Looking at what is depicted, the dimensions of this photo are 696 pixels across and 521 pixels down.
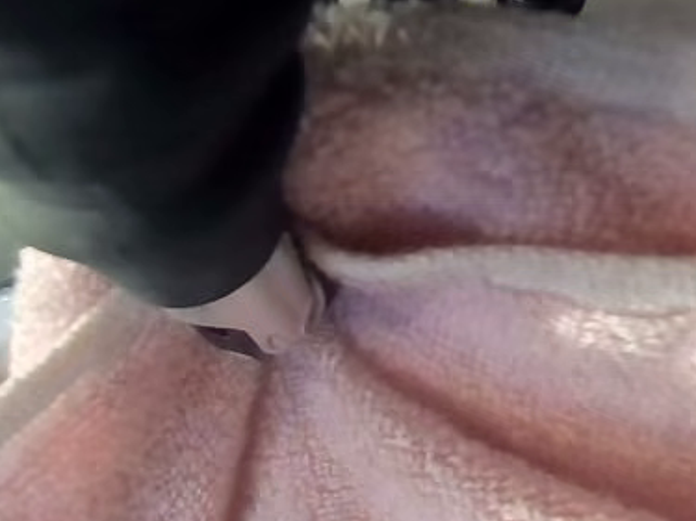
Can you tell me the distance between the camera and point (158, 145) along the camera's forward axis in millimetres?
56

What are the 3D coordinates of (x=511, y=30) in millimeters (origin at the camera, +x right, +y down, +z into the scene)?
(28, -39, 98)

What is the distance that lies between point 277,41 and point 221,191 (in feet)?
0.06

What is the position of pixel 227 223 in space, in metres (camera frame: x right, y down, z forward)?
(-0.016, -0.005, 0.075)

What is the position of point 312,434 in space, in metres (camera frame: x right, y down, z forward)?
(-0.006, 0.032, 0.100)

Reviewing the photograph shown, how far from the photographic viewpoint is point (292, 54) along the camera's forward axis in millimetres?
65

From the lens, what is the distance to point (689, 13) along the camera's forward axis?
0.11m

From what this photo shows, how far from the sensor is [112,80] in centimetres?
4.8

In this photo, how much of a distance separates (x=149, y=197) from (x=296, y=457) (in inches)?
2.33

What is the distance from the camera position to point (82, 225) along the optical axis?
0.06 m

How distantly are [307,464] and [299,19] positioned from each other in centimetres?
7.4

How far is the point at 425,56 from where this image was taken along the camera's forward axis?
0.322 feet

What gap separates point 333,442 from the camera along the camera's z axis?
99 millimetres

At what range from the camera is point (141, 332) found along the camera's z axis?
3.65 inches

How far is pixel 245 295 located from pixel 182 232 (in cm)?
1.5

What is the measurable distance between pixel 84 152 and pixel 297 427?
65mm

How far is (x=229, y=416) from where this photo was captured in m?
0.10
